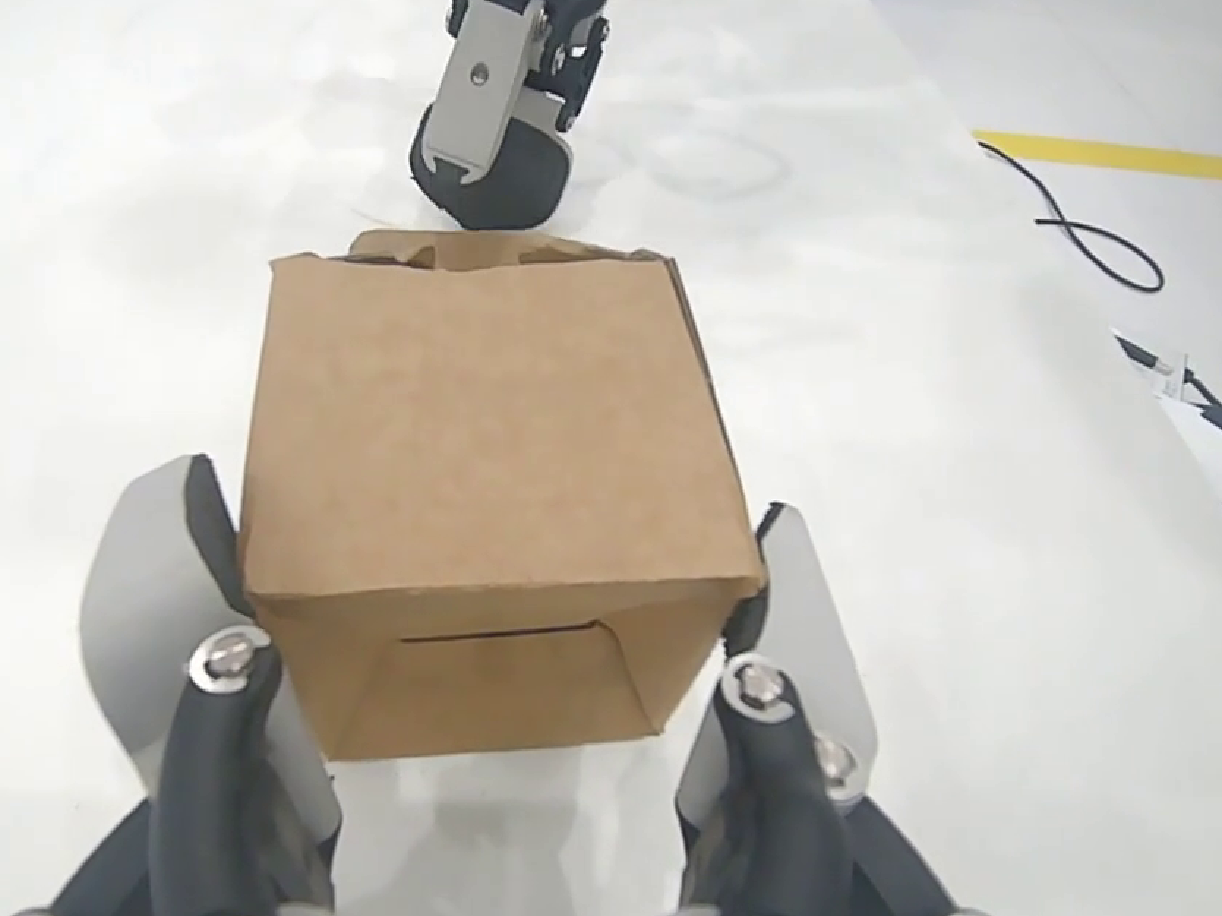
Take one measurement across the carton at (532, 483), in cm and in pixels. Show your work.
Real size ≈ 7.9 cm
Edges: (241, 505), (736, 468)
Size in pixels = √((736 - 241)² + (505 - 468)²) = 496 px
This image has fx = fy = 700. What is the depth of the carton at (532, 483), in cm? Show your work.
Distance from the camera = focal length × real size / size in pixels = 700 × 7.9 / 496 = 11.1 cm
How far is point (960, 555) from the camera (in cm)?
21.0
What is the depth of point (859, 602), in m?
0.20
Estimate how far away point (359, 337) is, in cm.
13.0
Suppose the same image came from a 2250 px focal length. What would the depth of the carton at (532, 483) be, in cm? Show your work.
Distance from the camera = focal length × real size / size in pixels = 2250 × 7.9 / 496 = 35.8 cm
